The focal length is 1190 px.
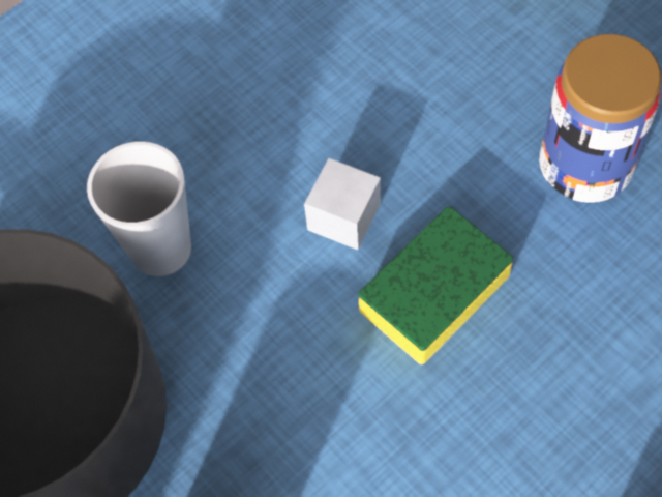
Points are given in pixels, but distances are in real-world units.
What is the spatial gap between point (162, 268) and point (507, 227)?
0.28m

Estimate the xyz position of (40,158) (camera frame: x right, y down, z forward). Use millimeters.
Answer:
(-245, -76, 1012)

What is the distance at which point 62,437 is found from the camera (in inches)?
35.37

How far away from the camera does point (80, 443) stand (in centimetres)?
89.6

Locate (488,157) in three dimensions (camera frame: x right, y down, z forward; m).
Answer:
(0.132, -0.076, 0.994)

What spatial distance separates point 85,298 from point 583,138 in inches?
15.85

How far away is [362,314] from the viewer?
36.87 inches

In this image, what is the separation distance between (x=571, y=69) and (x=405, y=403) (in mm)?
277

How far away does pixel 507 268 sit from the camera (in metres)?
0.92

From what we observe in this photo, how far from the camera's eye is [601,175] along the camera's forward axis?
926 mm

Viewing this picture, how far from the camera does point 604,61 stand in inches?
34.36

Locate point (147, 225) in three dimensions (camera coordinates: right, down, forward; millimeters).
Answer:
(-132, -17, 859)

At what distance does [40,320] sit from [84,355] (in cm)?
4.8

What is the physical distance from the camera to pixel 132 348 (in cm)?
92.8

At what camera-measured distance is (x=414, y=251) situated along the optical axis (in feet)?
3.02

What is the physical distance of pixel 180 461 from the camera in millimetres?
890

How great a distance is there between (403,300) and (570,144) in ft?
0.57

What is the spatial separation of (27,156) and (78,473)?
13.36 inches
